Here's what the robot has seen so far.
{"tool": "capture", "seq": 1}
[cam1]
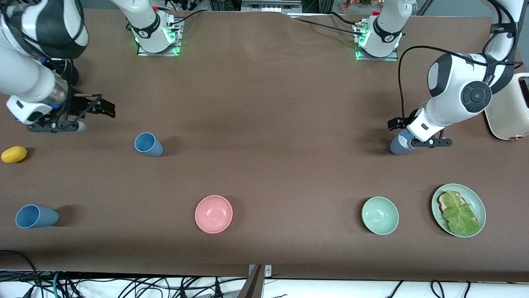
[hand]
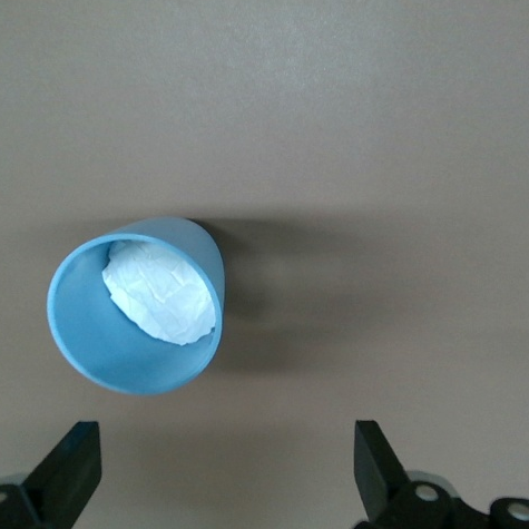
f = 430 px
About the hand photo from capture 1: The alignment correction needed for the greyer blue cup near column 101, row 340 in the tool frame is 70 mm left and 18 mm up.
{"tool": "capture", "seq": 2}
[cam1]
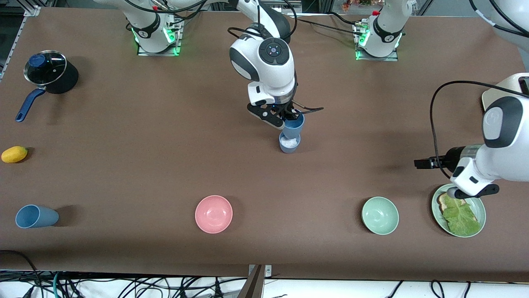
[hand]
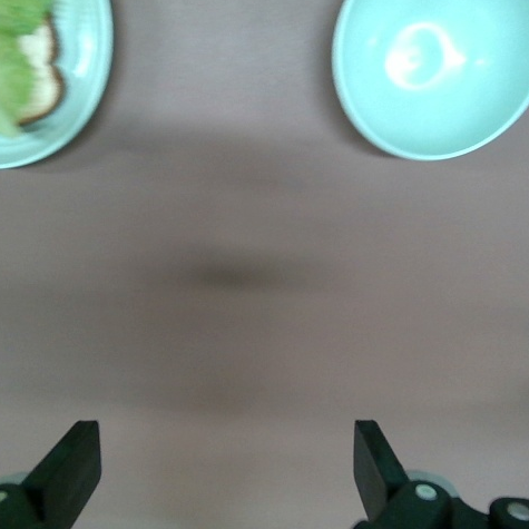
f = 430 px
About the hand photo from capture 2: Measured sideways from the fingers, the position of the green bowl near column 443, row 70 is 145 mm right.
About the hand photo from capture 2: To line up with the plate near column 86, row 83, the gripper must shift left.
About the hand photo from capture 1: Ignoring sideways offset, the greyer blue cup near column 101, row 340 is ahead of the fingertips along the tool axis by 64 mm.
